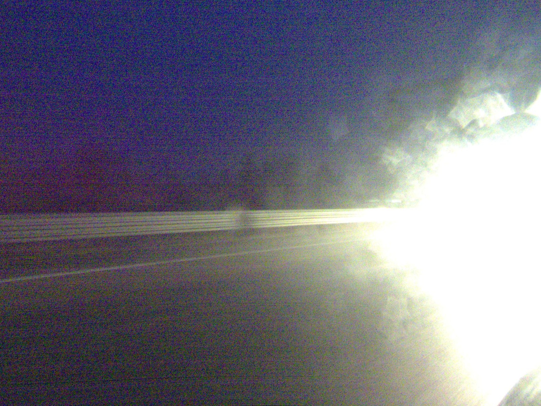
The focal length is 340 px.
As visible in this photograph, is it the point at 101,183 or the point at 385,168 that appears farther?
the point at 101,183

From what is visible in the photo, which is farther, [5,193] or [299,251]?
[5,193]

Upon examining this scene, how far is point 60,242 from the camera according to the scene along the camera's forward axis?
9.75 meters

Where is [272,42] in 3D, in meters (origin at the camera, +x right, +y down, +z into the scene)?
(0.01, -0.51, 1.10)

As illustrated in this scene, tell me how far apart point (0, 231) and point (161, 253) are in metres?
4.12

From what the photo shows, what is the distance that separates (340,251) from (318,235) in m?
4.43

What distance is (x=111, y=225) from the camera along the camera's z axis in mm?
10547

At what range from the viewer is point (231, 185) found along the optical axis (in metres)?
18.5

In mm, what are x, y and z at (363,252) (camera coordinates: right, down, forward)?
(2688, 1380, 9667)

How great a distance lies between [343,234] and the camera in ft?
48.5

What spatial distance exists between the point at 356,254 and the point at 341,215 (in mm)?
8514

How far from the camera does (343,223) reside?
18060 mm

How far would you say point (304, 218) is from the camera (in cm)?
1605

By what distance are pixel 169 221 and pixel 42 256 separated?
12.5ft

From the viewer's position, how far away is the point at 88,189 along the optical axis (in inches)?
2810

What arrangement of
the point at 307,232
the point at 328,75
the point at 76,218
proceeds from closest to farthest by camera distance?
1. the point at 328,75
2. the point at 76,218
3. the point at 307,232

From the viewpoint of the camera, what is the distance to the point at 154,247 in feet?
36.0

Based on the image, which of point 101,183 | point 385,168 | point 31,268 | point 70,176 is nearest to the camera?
point 31,268

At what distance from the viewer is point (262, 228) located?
631 inches

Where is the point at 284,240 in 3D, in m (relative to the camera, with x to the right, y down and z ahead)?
(0.52, 1.34, 12.46)

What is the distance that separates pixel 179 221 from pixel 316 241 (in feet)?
16.5

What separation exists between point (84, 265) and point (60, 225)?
1326 mm

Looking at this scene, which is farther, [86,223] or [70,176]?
[70,176]
